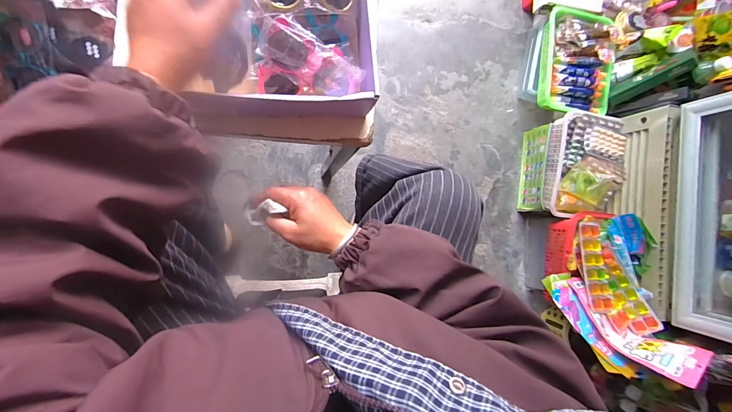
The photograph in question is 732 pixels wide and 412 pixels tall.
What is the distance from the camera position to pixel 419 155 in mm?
951

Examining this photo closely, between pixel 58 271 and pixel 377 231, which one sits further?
pixel 377 231

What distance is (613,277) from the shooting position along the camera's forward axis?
0.800m

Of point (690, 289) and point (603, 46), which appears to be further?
point (603, 46)

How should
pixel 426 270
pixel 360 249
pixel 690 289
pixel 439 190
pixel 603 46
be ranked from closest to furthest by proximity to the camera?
1. pixel 426 270
2. pixel 360 249
3. pixel 439 190
4. pixel 690 289
5. pixel 603 46

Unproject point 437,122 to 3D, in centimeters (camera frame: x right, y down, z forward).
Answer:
(20.7, -24.1, 96.5)

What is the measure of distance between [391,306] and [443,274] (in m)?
0.075

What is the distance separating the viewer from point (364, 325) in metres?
0.296

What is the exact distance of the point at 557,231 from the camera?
0.856 meters

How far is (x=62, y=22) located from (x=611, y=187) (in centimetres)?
116.2

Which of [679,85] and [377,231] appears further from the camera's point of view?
[679,85]

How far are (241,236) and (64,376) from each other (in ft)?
2.164

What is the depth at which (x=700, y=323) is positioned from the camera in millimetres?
708

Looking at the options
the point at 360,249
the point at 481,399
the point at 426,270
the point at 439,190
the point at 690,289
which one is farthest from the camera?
the point at 690,289

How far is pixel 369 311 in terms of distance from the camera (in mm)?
310

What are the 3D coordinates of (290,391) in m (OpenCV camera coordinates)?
(-0.047, 0.116, 0.209)

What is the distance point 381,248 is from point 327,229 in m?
0.078

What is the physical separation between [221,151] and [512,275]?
87.8 cm

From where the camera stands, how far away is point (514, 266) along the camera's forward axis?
988mm

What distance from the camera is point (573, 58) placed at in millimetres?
891

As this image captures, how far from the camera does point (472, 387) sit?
0.213 metres

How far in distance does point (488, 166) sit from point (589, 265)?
360mm

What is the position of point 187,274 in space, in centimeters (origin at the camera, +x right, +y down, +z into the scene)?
(-23.4, 9.0, 43.9)
